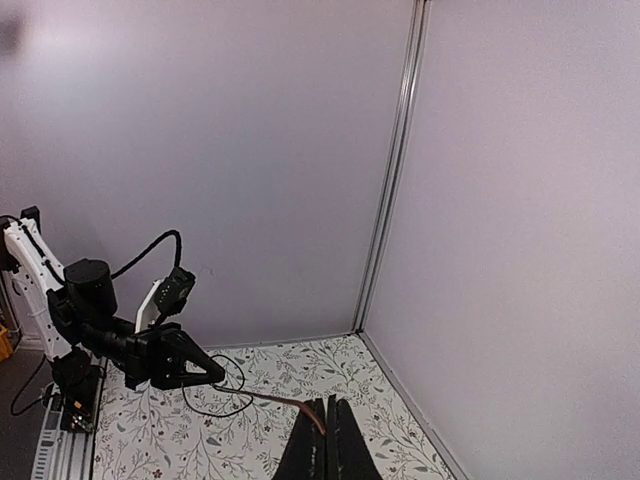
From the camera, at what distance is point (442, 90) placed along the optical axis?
66.5 cm

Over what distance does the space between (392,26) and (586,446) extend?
3.029 feet

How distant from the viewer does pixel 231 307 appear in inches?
34.46

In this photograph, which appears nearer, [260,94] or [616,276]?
[616,276]

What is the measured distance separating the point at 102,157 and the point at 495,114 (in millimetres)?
793

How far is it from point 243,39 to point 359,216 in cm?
52.0

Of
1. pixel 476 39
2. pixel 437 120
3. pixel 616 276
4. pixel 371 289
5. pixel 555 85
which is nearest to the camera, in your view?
pixel 616 276

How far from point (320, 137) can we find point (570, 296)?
1.986ft

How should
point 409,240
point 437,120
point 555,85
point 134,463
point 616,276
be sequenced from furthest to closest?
1. point 409,240
2. point 437,120
3. point 134,463
4. point 555,85
5. point 616,276

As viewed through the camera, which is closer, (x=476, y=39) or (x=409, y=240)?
(x=476, y=39)

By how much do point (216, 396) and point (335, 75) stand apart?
2.547 feet

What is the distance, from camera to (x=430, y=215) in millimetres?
732

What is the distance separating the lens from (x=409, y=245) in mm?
805

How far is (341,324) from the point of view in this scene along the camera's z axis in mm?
1027

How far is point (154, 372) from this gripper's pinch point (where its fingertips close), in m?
0.328

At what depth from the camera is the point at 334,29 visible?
0.665m

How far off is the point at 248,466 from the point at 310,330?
0.493 metres

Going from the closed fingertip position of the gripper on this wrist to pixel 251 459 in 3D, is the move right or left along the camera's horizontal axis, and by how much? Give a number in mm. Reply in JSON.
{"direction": "left", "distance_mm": 138}

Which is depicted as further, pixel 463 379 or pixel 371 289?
pixel 371 289

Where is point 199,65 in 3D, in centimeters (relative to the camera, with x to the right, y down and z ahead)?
(-25.1, -35.6, 61.3)

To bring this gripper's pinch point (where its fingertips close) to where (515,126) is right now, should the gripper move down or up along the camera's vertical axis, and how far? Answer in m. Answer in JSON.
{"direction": "up", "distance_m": 0.243}

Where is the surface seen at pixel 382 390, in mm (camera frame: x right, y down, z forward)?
(153, 380, 785)

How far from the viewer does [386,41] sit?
27.99 inches

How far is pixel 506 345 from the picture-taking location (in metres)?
0.519

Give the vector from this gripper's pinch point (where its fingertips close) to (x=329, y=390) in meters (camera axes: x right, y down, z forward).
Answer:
(0.019, 0.315, 0.674)

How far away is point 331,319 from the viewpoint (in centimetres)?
100.6

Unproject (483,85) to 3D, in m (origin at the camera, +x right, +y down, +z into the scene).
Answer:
(0.308, -0.290, 0.554)
